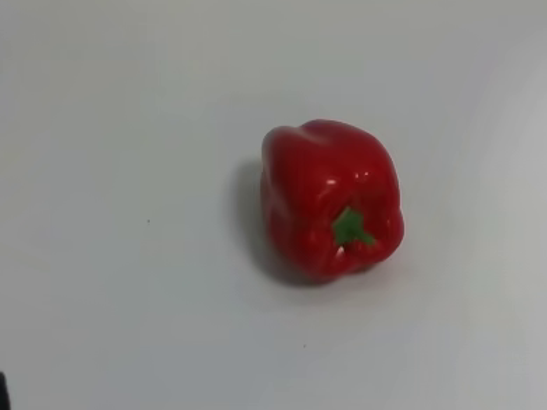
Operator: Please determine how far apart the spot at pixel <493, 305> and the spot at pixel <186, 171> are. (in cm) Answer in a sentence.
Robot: They're about 19.4 cm apart.
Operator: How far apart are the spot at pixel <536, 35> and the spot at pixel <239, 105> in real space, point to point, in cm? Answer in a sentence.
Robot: I get 21.9 cm.
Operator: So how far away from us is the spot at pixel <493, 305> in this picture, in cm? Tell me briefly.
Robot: About 44.3 cm.
